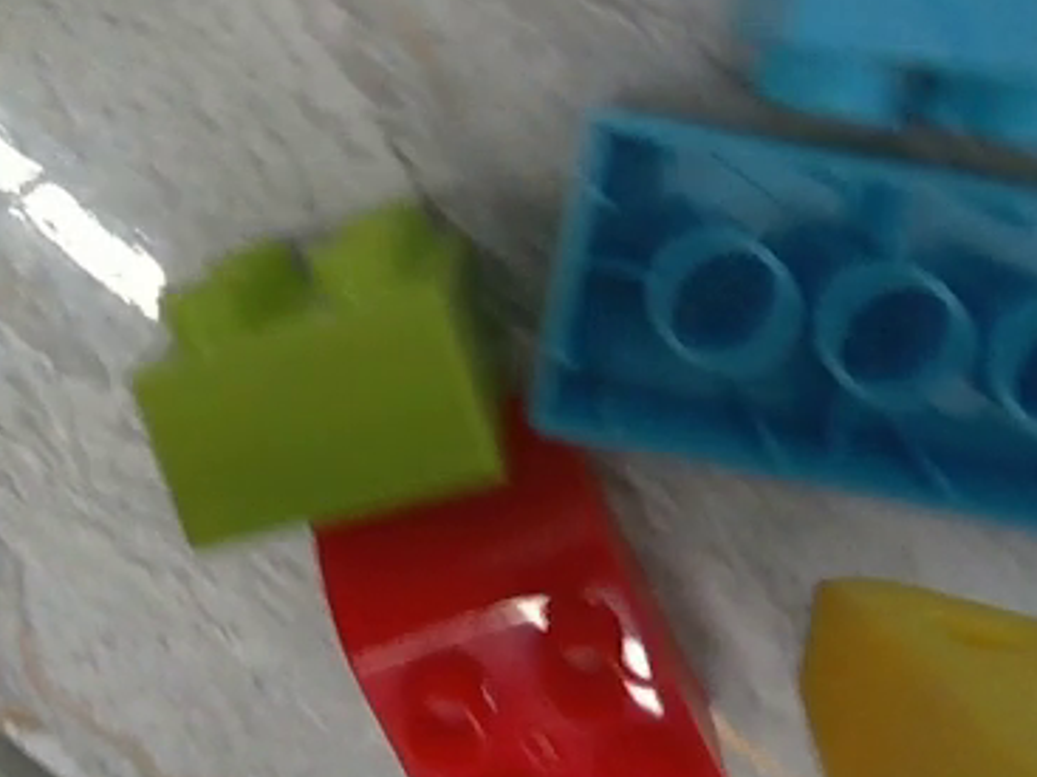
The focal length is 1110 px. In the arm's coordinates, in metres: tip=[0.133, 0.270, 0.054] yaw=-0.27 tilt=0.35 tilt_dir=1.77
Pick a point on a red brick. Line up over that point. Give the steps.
Red brick: pixel (515, 693)
Going straight down, the gripper lands at: (414, 520)
Error right in the image ≈ 0.011 m
Error up in the image ≈ -0.018 m
Image right, in the arm's axes = (cos(yaw), sin(yaw)) = (cos(-0.27), sin(-0.27)) = (0.964, -0.267)
Image up, in the arm's axes = (-sin(yaw), cos(yaw)) = (0.267, 0.964)
Move = error right × image right + error up × image up = 0.011 × (0.964, -0.267) + (-0.018) × (0.267, 0.964) = (0.006, -0.020) m
Target = tip + move = (0.133, 0.270) + (0.006, -0.020) = (0.139, 0.250) m
Length of the move = √(0.006² + (-0.020)²) = 0.021 m
Lined up already (within 0.02 m)? 0.021 ≥ 0.02, so no
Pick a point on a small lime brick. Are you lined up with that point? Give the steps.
Small lime brick: pixel (317, 382)
Going straight down, the gripper lands at: (414, 520)
Error right in the image ≈ -0.007 m
Error up in the image ≈ 0.020 m
Image right, in the arm's axes = (cos(yaw), sin(yaw)) = (cos(-0.27), sin(-0.27)) = (0.964, -0.267)
Image up, in the arm's axes = (-sin(yaw), cos(yaw)) = (0.267, 0.964)
Move = error right × image right + error up × image up = -0.007 × (0.964, -0.267) + 0.020 × (0.267, 0.964) = (-0.001, 0.021) m
Target = tip + move = (0.133, 0.270) + (-0.001, 0.021) = (0.132, 0.291) m
Length of the move = √((-0.001)² + 0.021²) = 0.021 m
Lined up (within 0.02 m)? 0.021 ≥ 0.02, so no
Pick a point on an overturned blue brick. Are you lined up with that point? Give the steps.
Overturned blue brick: pixel (897, 326)
Going straight down, the gripper lands at: (414, 520)
Error right in the image ≈ 0.048 m
Error up in the image ≈ 0.023 m
Image right, in the arm's axes = (cos(yaw), sin(yaw)) = (cos(-0.27), sin(-0.27)) = (0.964, -0.267)
Image up, in the arm's axes = (-sin(yaw), cos(yaw)) = (0.267, 0.964)
Move = error right × image right + error up × image up = 0.048 × (0.964, -0.267) + 0.023 × (0.267, 0.964) = (0.052, 0.009) m
Target = tip + move = (0.133, 0.270) + (0.052, 0.009) = (0.185, 0.279) m
Length of the move = √(0.052² + 0.009²) = 0.053 m
Lined up (within 0.02 m)? 0.053 ≥ 0.02, so no
